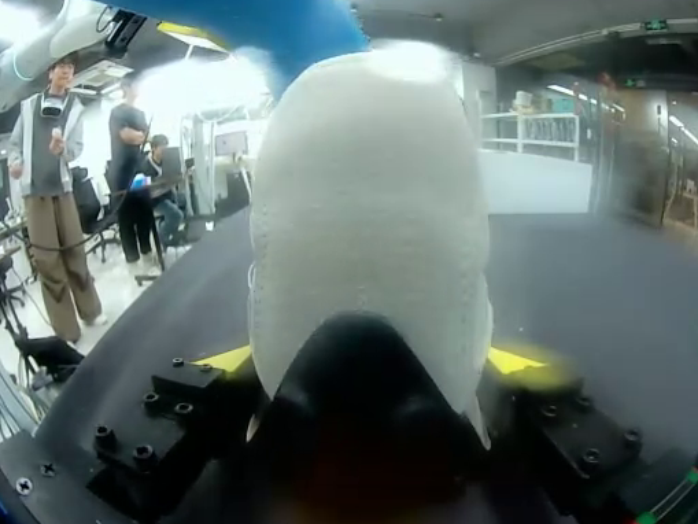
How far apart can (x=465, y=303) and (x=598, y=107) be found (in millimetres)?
3909

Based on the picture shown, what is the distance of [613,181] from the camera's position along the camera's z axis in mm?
2207

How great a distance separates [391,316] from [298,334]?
2.4 centimetres

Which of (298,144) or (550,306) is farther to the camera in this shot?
(550,306)

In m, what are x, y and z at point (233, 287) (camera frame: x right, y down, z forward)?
(-0.093, 0.021, 0.221)

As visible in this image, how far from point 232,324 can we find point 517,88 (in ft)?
18.23

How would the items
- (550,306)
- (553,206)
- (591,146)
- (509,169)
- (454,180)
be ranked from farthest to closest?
(591,146) > (553,206) > (509,169) > (550,306) > (454,180)

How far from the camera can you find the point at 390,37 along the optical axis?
3.59 metres

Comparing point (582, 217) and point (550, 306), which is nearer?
point (550, 306)

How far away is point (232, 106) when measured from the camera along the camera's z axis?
148.7 cm

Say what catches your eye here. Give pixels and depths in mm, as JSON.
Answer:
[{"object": "sneaker", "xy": [368, 229], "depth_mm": 66}]

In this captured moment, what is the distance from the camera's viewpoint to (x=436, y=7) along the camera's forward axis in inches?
121.71

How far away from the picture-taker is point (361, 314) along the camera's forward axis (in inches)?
2.65

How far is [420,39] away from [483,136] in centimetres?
203.5

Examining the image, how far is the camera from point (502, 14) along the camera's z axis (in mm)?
2624

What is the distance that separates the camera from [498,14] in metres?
2.68

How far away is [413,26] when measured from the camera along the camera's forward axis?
3515 millimetres

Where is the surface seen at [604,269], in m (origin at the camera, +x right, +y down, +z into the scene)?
(0.250, 0.012, 0.203)
